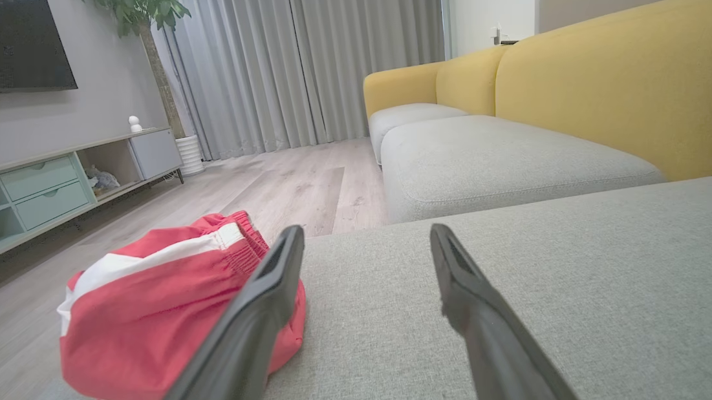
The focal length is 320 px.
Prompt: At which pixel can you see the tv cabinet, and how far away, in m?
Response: 35,181, 1.56 m

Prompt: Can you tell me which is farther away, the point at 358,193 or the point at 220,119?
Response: The farther one is the point at 220,119.

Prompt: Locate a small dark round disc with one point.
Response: There isn't a small dark round disc in this view.

